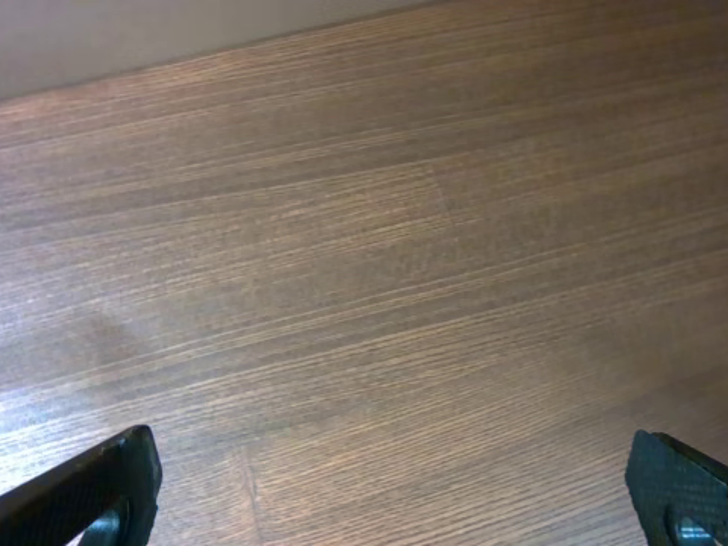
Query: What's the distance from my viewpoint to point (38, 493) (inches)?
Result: 2.7 inches.
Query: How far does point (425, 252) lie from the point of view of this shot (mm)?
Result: 337 millimeters.
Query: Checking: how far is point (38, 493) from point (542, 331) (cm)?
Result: 29.8 centimeters.
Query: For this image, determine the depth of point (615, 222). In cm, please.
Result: 34.1 centimeters.
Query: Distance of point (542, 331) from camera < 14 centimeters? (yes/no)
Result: No.
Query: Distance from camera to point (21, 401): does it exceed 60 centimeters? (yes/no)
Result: No.
